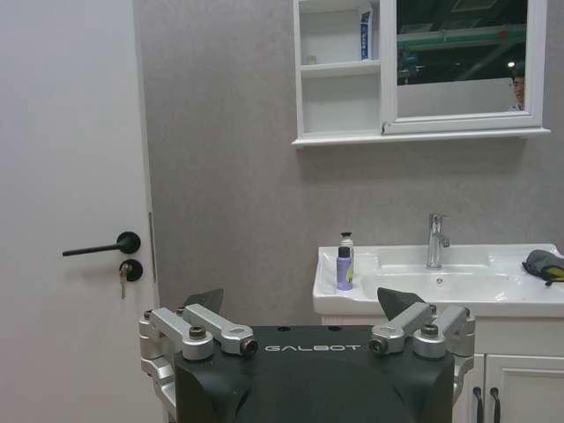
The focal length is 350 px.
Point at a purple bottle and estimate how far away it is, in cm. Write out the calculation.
Pixel: (344, 260)
Endpoints: (344, 247), (344, 290)
Apparent size = 290 − 247 = 43 px
Real size ≈ 12.5 cm
Distance = focal length × real size ÷ apparent size = 350 × 12.5 ÷ 43 = 101.7 cm
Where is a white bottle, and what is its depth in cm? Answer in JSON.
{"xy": [345, 242], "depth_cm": 110.3}
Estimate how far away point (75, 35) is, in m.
0.761
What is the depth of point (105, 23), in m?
0.762
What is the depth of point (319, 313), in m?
0.846
